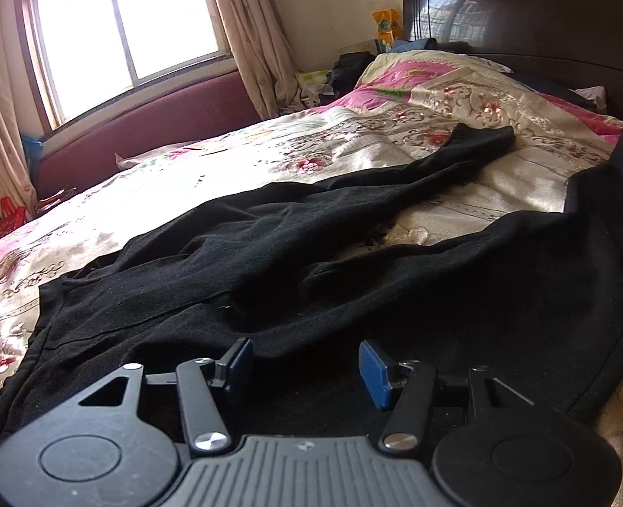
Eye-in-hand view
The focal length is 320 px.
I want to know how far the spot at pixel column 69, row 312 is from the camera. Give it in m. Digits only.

0.252

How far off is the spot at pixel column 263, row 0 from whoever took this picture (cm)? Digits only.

158.7

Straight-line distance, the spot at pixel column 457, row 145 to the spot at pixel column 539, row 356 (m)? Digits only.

0.430

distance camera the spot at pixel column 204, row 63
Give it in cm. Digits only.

179.7

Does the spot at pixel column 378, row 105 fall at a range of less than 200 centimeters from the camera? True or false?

true

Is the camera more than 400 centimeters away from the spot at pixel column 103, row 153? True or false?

false

